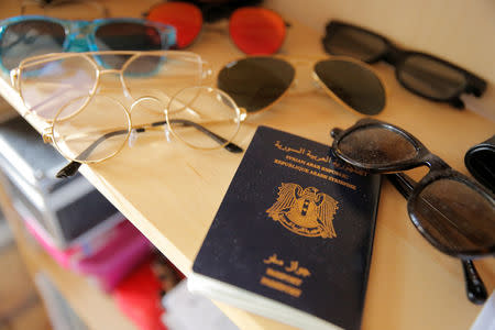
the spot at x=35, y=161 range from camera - 40.7 cm
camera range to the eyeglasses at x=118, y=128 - 34.9 cm
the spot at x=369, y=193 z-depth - 32.9 cm
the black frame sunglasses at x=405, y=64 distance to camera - 42.1 cm
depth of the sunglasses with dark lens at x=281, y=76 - 39.6 cm
